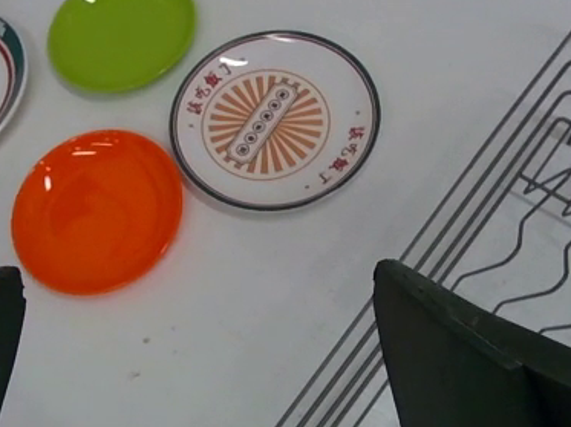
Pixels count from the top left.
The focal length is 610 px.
(1) Dragging the rack at x=568, y=228 to the left in the image: away from the centre or toward the centre?
Solution: Toward the centre
(2) With x increasing rightward, is the step dx from the image centre to the rack at x=568, y=228 positive?
Solution: Yes
